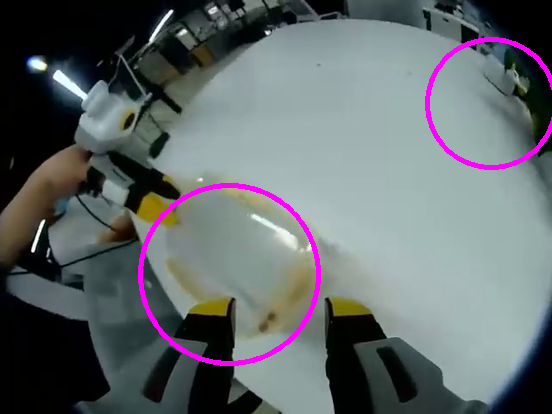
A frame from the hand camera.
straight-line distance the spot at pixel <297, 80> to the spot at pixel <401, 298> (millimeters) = 432
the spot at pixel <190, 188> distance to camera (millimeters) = 334
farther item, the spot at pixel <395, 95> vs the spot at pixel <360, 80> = spot at pixel <360, 80>
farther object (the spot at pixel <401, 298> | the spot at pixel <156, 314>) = spot at pixel <156, 314>
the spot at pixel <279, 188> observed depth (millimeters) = 246
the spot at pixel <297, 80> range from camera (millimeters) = 325
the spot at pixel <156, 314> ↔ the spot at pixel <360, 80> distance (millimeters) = 587
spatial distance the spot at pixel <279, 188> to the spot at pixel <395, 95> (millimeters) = 261
